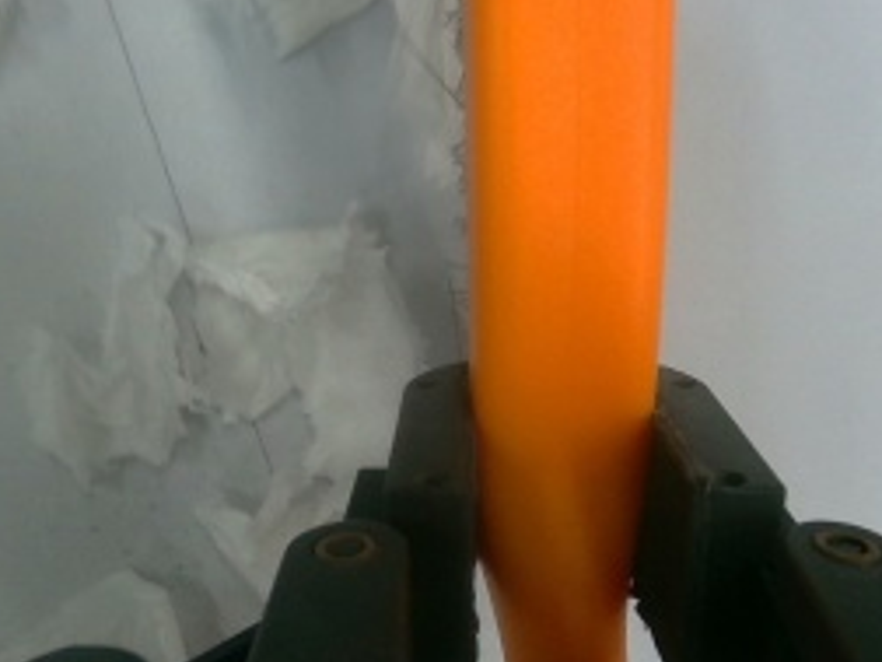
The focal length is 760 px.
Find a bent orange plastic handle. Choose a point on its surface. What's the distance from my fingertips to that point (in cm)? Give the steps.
Where the fingertips would meet: pixel (541, 443), depth ≈ 11.2 cm
Bent orange plastic handle: pixel (568, 22), depth ≈ 7.8 cm
Ahead = object depth - fingertip depth = 7.8 - 11.2 = -3.4 cm
Right of the fingertips ≈ 0.0 cm
Down from the fingertips ≈ -4.6 cm
Total distance = sqrt(ahead^2 + right^2 + down^2) = sqrt((-3.4)^2 + 0.0^2 + (-4.6)^2) = 5.7 cm
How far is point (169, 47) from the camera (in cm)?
15.6
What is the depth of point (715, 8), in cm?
17.8
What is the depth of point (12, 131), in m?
0.151
